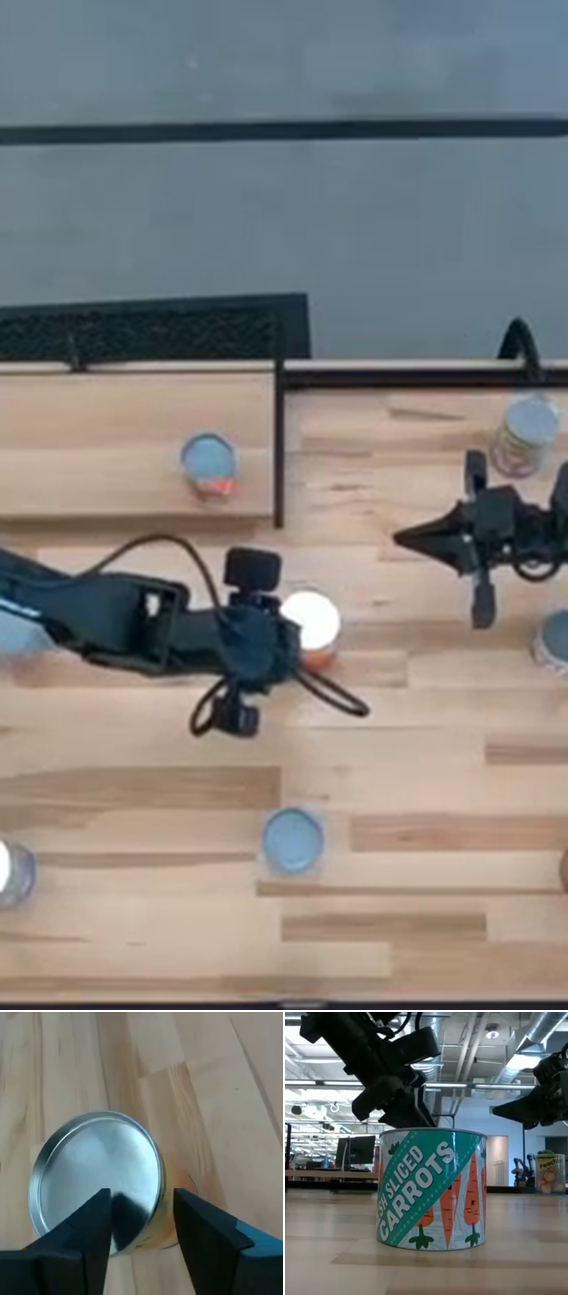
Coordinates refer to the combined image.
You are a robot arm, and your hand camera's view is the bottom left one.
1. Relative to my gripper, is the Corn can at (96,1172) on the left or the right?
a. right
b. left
b.
